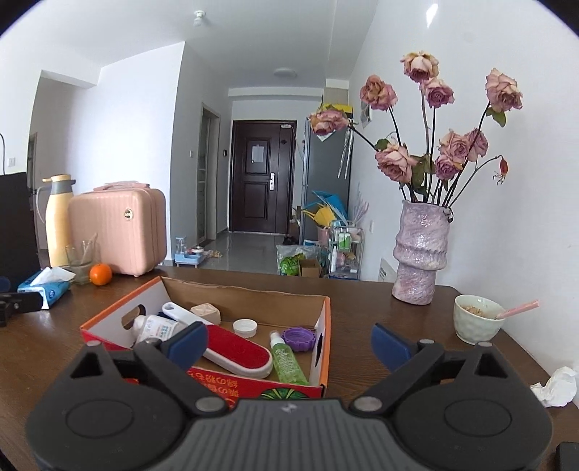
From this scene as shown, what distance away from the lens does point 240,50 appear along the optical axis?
2.494 m

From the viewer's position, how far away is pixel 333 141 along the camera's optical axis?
2.828 metres

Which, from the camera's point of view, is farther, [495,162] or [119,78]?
[119,78]

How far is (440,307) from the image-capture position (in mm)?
574

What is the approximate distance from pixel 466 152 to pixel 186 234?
3320 millimetres

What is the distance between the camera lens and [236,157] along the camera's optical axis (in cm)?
457.1

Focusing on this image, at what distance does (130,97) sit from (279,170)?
287.2 cm

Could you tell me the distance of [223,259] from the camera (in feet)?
11.137

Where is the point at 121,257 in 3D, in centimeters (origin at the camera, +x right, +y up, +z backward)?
(-44.9, 1.0, -61.3)

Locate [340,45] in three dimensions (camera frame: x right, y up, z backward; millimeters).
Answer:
(525, 2285, -2124)

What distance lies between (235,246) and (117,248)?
3.464 m

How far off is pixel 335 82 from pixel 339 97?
25.6cm

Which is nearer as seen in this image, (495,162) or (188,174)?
(495,162)

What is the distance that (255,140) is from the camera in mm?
4472

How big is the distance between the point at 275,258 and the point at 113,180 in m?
2.320

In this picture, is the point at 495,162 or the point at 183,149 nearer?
the point at 495,162

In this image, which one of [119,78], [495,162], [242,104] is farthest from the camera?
[242,104]

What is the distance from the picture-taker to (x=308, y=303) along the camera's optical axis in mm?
450

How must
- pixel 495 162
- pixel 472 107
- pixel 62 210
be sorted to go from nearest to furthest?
pixel 495 162
pixel 472 107
pixel 62 210

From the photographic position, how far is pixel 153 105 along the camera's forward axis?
2331mm

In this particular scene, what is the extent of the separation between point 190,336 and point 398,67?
5.609 ft

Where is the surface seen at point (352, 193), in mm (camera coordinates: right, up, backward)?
(670, 743, -2814)

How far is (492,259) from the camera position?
1.744 feet
